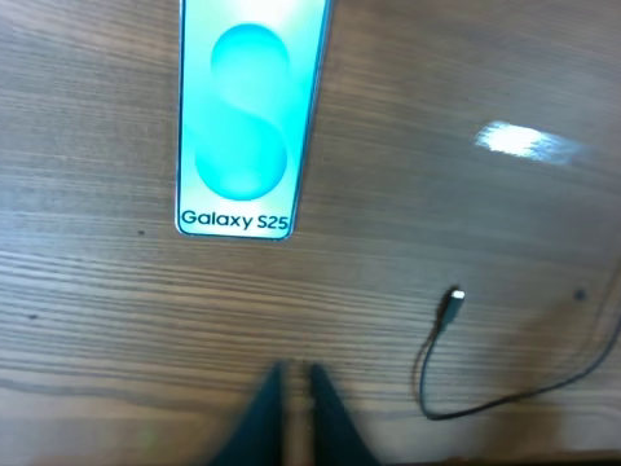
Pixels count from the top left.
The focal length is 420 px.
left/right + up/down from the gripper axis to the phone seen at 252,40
The in-plane displacement from the gripper axis to the phone seen at 252,40 amounts to 2.5 cm left and 6.7 cm up.
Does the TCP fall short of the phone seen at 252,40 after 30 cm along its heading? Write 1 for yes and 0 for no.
0
